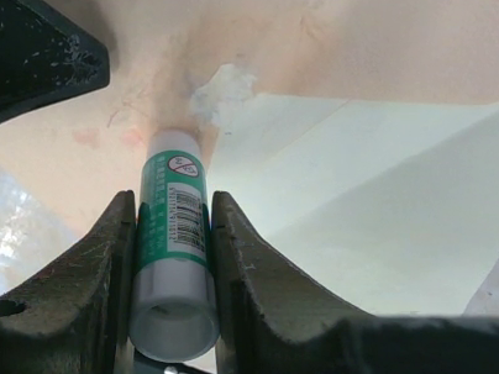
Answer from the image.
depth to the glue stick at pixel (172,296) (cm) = 9
